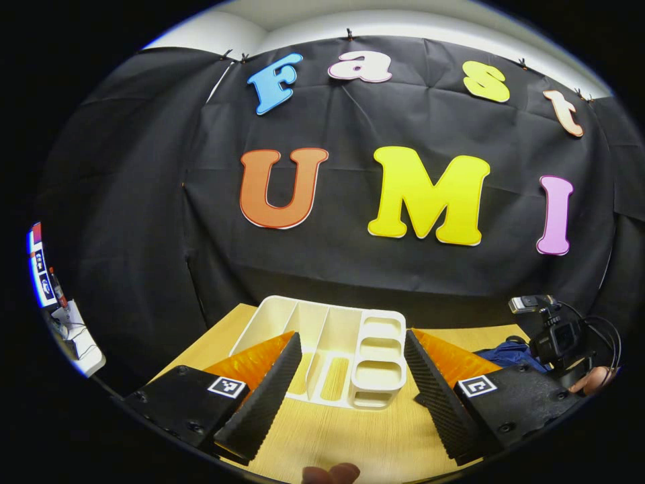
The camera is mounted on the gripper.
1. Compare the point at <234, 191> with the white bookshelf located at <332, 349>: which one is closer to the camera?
The white bookshelf located at <332, 349>.
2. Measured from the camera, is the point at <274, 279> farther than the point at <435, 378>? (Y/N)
Y.
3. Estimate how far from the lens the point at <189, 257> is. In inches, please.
28.8 inches.
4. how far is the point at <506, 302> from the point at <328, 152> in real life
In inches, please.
30.7 inches.
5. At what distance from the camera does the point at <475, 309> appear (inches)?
20.4 inches.
